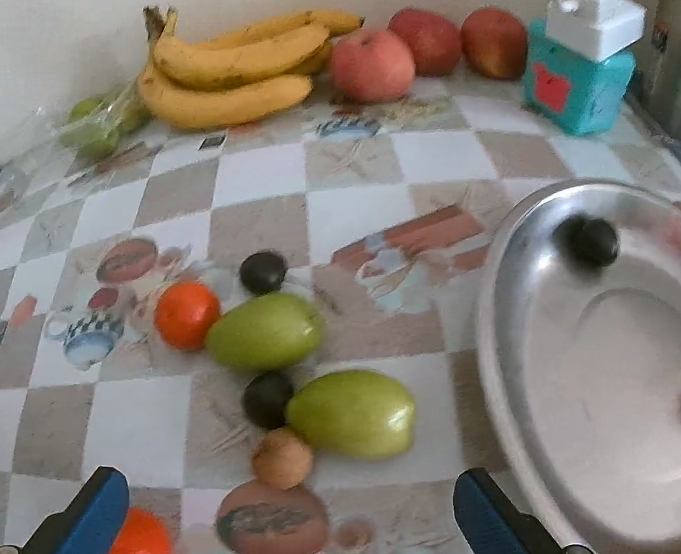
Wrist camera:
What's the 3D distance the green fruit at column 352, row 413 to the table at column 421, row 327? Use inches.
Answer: 2.8 in
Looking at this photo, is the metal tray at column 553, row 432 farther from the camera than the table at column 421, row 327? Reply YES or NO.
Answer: NO
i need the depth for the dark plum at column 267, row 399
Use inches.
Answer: 6.6 in
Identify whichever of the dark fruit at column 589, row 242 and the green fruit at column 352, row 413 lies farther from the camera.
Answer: The dark fruit
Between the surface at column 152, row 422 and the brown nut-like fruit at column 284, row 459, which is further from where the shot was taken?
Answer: The surface at column 152, row 422
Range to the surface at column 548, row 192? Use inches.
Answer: 8.2 in
